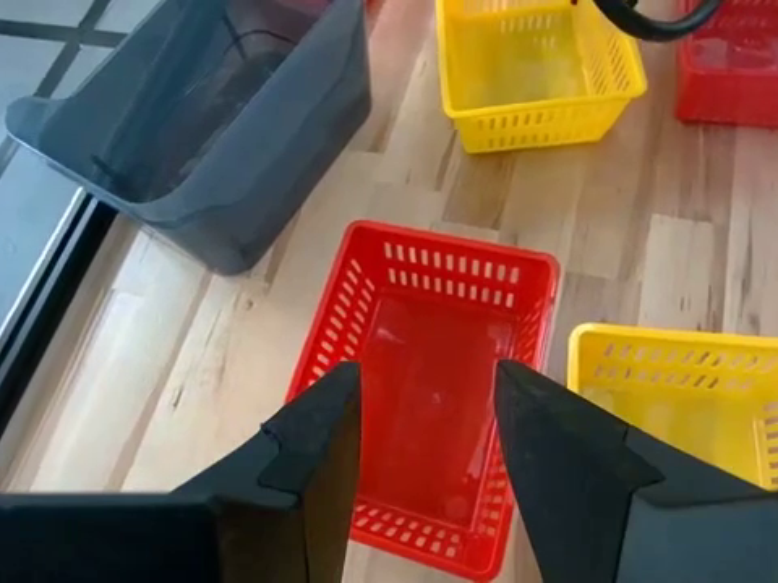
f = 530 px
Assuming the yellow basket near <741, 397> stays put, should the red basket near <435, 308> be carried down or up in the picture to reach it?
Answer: down
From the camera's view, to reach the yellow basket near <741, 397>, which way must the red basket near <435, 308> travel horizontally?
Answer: right
